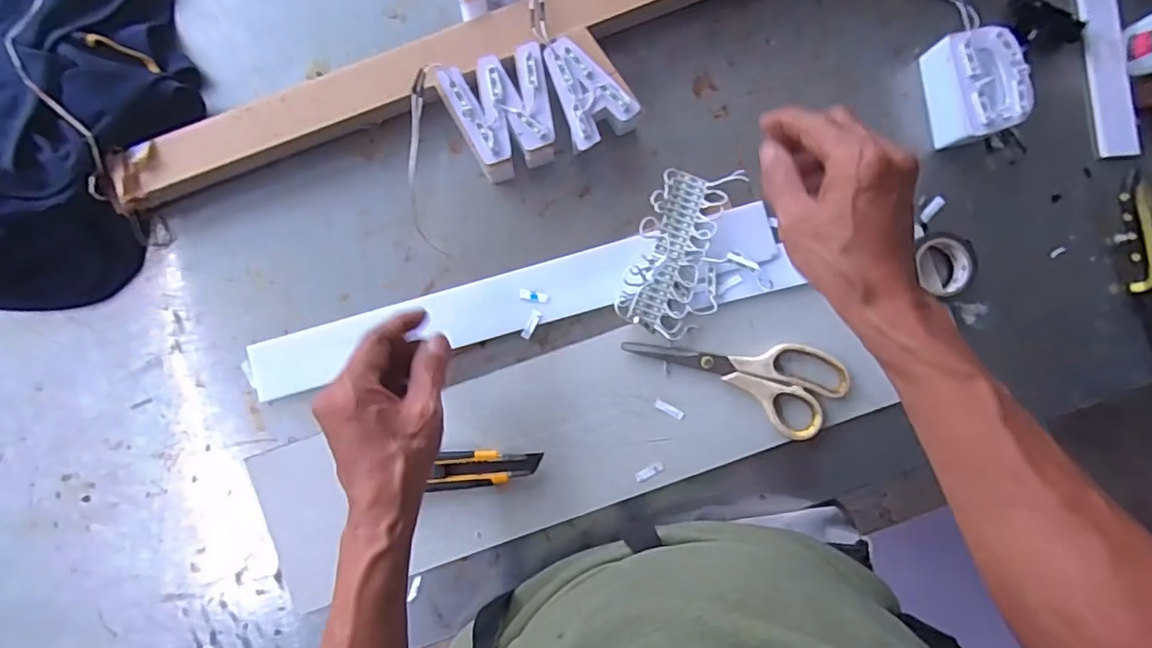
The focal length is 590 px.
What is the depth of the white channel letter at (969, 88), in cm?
49.2
